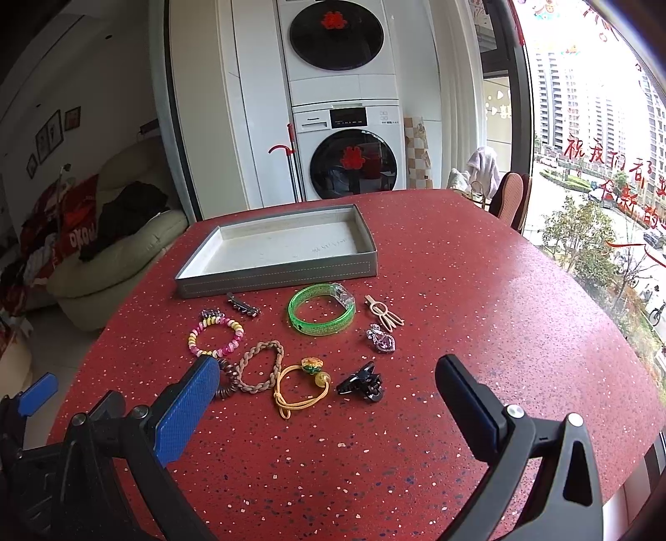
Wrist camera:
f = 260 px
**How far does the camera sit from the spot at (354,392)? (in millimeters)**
roughly 201 millimeters

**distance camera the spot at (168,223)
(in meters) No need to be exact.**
roughly 1.01 meters

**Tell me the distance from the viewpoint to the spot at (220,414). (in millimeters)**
roughly 190 millimeters

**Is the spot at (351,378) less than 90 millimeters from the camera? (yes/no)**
no

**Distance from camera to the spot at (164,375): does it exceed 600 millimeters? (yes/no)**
no

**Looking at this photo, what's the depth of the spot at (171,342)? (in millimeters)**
roughly 273 millimeters

